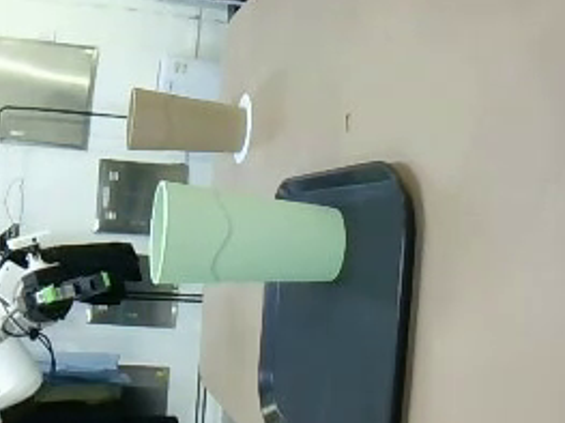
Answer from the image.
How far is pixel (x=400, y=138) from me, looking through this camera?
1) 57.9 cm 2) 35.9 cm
1
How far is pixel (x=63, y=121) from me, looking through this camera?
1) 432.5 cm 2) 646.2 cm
1
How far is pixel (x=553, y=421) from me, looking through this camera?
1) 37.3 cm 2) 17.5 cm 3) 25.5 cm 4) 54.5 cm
1
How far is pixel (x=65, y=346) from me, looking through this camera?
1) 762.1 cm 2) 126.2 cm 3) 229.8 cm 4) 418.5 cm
4
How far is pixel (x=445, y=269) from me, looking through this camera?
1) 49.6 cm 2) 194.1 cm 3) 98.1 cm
1
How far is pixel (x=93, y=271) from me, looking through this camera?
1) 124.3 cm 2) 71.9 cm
1
